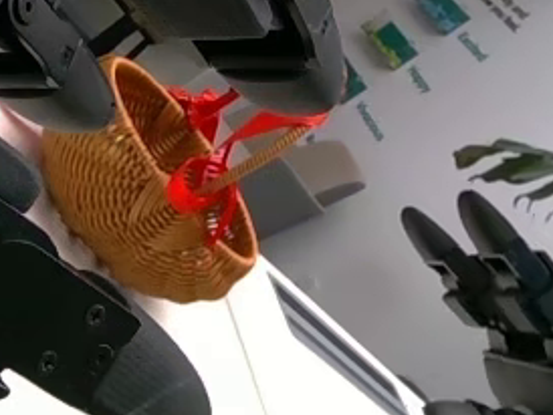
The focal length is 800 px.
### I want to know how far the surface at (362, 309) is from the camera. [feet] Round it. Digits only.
10

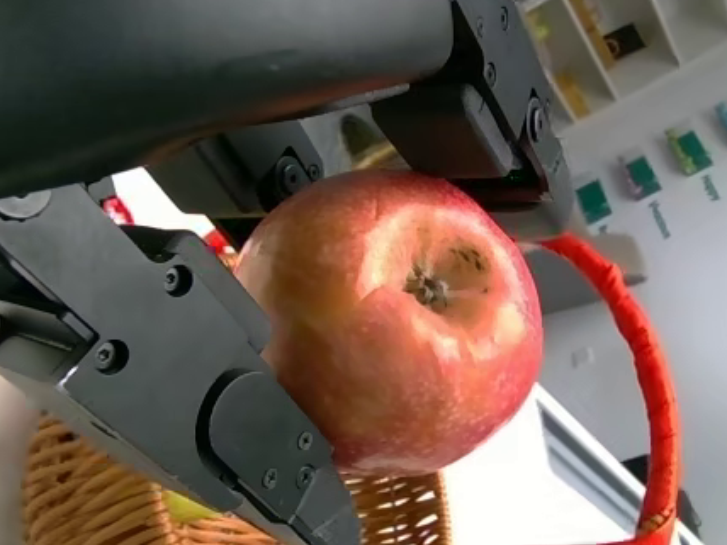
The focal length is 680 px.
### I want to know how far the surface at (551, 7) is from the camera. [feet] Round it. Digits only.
11

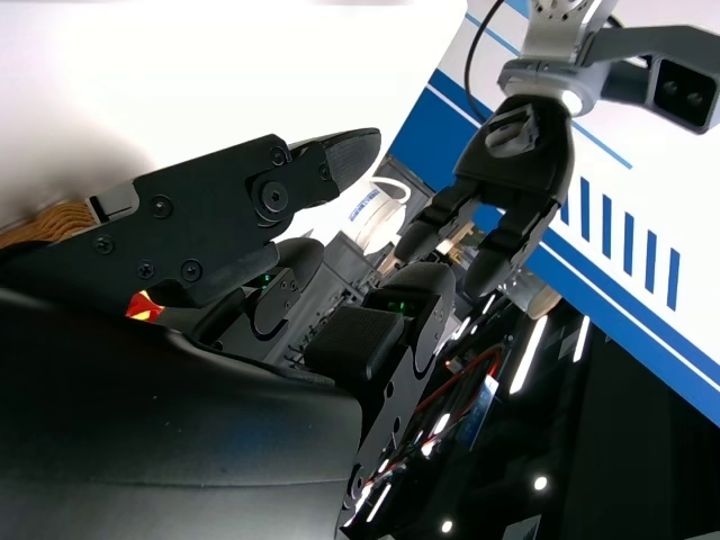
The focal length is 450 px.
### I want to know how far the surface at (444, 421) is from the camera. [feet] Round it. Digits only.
17

